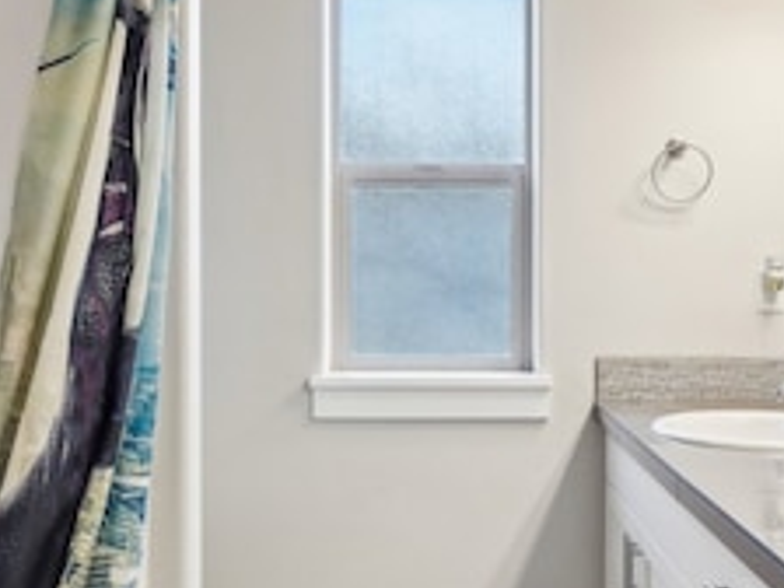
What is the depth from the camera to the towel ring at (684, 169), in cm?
278.9
